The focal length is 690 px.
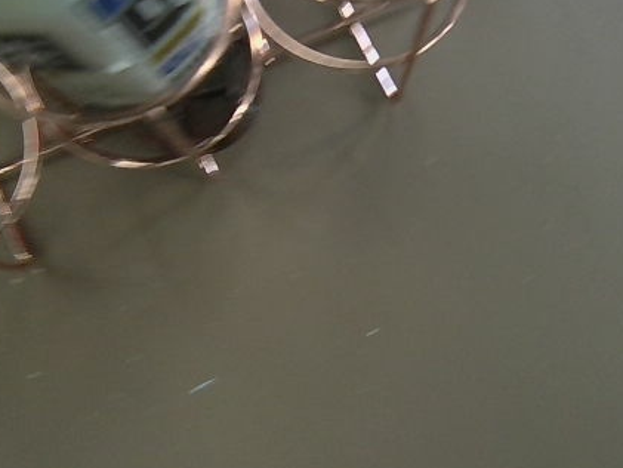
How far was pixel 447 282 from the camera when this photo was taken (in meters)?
0.322

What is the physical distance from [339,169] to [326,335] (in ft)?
0.258

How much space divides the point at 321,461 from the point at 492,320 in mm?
102

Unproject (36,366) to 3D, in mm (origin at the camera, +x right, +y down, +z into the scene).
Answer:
(-130, 62, 332)

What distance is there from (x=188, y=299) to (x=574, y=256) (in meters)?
0.183

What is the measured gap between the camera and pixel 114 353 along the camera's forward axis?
0.330 metres

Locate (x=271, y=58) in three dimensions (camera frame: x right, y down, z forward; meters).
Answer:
(-0.019, -0.085, 0.330)

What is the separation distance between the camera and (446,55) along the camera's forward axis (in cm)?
32.6

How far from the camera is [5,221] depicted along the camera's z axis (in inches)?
13.20

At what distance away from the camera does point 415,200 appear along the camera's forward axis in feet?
1.064

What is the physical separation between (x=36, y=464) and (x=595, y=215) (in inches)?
11.30

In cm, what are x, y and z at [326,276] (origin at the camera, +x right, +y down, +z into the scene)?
(0.7, 2.0, 32.5)

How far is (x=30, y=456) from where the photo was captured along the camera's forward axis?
330 mm

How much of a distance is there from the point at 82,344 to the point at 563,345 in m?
0.225

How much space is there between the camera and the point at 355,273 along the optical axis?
32.5cm

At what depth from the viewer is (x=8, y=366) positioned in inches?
13.10

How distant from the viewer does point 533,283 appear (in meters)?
0.320

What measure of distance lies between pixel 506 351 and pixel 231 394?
0.425ft
